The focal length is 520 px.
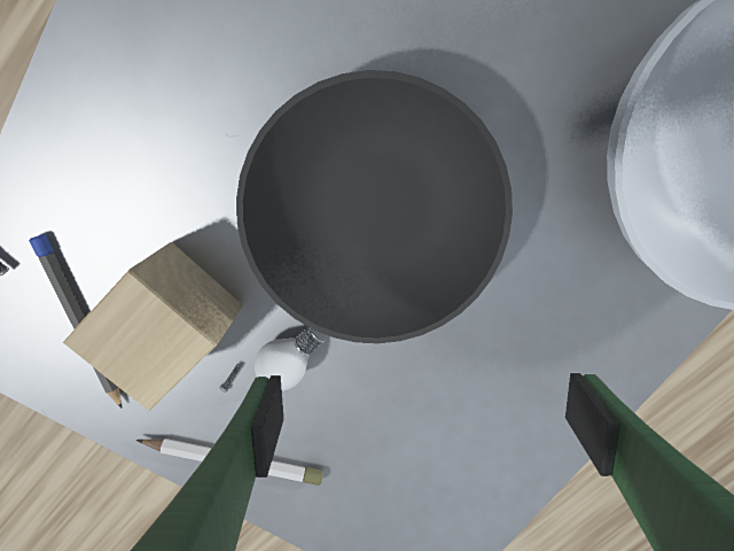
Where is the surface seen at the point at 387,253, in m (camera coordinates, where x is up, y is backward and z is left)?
(0.012, -0.267, -0.010)

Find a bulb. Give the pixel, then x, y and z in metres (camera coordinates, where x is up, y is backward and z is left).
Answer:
[288,357], at (-0.042, -0.266, 0.040)

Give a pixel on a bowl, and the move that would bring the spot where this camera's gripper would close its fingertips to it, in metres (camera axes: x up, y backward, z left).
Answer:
(374, 207), offset (0.060, -0.148, 0.009)

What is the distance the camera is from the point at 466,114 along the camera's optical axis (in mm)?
216

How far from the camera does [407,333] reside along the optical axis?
0.814 feet

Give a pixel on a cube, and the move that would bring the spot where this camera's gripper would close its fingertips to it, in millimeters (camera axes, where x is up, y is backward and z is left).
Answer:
(155, 325), offset (4, -120, 107)

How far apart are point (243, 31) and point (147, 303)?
0.432 feet

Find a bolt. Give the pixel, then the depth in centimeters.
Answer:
[229,379], 29.2 centimeters

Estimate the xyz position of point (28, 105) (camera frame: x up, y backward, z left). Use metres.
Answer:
(0.083, -0.251, 0.164)

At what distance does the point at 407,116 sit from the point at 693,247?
15.3cm

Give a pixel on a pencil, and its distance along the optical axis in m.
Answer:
[201,451], 0.304 m

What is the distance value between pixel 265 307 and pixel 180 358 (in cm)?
5.8

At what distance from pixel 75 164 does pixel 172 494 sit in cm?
20.3

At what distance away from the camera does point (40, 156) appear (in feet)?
0.848

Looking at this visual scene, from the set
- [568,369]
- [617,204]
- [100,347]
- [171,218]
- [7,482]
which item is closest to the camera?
[617,204]

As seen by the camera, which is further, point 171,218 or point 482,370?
point 482,370

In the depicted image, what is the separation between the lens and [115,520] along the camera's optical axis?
32.9 centimetres

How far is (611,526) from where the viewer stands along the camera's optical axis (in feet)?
1.064

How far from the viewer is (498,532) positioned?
1.072 ft

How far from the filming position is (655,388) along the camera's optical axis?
0.962 ft

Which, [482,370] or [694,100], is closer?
[694,100]

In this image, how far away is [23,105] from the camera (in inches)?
9.88
